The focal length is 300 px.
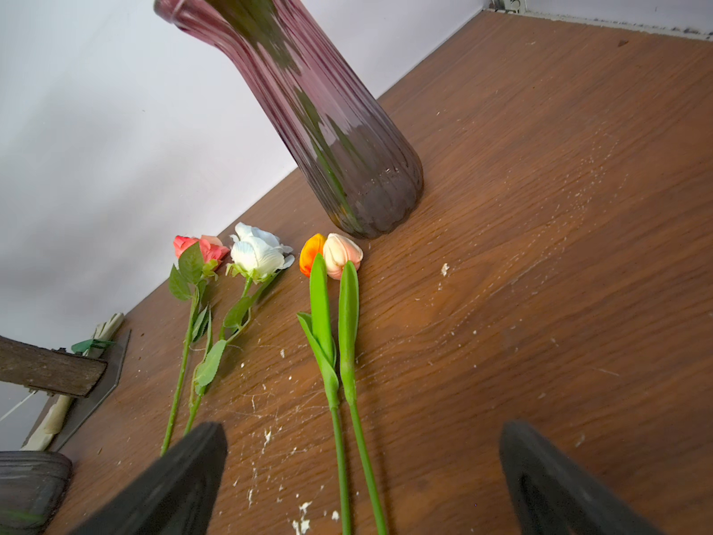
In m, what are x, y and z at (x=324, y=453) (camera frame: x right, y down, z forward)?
(-0.023, 0.121, 0.208)

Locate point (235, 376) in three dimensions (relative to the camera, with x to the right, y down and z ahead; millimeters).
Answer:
(-127, 107, 312)

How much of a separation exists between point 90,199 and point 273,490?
0.60 meters

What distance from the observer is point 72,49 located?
0.41 metres

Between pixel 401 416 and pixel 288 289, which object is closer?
pixel 401 416

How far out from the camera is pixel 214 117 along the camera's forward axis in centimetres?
49.5

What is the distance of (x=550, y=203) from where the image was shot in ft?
0.71

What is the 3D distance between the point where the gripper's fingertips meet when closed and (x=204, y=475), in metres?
0.05

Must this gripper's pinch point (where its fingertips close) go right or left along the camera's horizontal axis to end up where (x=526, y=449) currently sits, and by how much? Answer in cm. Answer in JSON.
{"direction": "right", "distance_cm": 4.4}

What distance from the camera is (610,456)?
132 millimetres

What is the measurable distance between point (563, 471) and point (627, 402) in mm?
100

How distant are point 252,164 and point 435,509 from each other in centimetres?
54.5

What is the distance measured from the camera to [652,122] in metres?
0.21

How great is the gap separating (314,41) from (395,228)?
0.16 metres

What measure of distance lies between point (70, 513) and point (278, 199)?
0.47 meters

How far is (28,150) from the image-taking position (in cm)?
47.7

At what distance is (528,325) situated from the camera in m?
0.18

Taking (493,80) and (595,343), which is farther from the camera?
(493,80)

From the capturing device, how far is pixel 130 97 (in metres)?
0.46

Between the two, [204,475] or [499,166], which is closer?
[204,475]

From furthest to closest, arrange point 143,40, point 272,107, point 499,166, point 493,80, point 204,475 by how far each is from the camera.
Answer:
point 143,40, point 493,80, point 499,166, point 272,107, point 204,475

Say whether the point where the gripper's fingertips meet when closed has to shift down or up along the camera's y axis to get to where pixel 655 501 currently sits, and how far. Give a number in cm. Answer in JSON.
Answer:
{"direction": "down", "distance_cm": 3.4}

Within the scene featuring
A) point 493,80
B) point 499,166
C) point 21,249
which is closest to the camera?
point 499,166

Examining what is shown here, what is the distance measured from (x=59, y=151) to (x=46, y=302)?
1.203ft

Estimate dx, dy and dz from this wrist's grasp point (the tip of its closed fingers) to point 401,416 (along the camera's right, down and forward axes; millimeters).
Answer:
(26, 37, 98)

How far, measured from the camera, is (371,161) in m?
0.25

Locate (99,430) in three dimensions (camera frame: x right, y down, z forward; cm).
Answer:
(-37.7, 22.2, 42.6)
